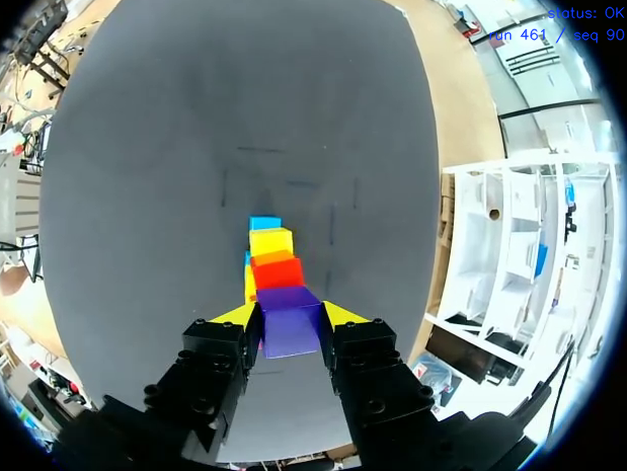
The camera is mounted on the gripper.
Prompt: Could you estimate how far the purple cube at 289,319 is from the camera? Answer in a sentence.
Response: It's 9.6 centimetres away.

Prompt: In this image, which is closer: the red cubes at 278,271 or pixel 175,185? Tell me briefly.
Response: the red cubes at 278,271

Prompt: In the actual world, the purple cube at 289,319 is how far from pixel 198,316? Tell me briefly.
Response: Just about 18.4 centimetres.

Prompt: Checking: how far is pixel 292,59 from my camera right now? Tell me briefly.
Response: Around 21.7 centimetres.

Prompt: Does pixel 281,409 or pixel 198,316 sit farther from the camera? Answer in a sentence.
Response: Pixel 281,409 sits farther back.

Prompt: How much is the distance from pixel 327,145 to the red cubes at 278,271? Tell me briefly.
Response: 18.7 centimetres or so.

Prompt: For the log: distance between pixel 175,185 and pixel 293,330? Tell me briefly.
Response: About 19.9 centimetres.

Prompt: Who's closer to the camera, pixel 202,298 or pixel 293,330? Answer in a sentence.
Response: It looks like pixel 293,330 is nearer.

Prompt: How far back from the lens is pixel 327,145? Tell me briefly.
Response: Approximately 24.9 centimetres.

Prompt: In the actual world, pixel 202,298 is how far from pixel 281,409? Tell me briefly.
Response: Estimated: 24.4 centimetres.

